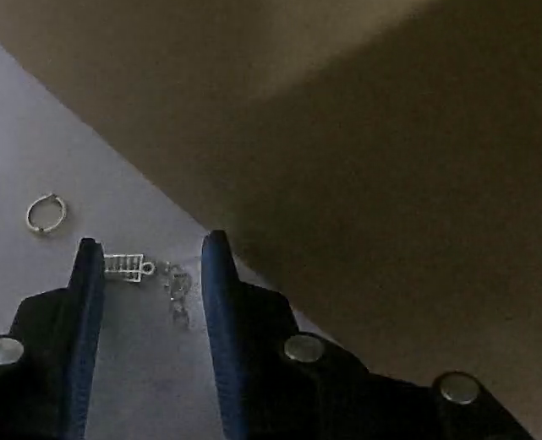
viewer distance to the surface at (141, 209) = 0.14 meters
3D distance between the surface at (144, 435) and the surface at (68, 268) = 0.05 meters
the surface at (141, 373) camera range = 0.12 meters
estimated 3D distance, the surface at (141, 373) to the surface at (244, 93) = 0.07 meters
